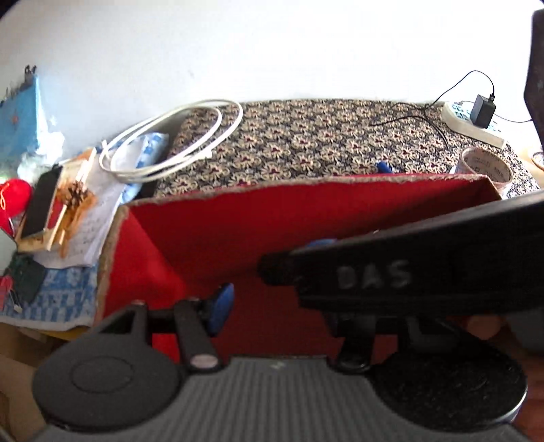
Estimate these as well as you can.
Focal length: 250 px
[INFO] camera distance point (120,178) minus point (284,220): 0.173 m
[INFO] point (435,182) depth (from camera): 0.163 m
[INFO] more distant: point (236,371) or point (261,103): point (261,103)
[INFO] point (175,207) depth estimate: 0.155 m
[INFO] 3D dist point (236,371) to point (190,410): 0.017 m
[INFO] spatial distance point (120,178) to point (284,220): 0.328 m
[INFO] point (190,410) z-depth: 0.040 m
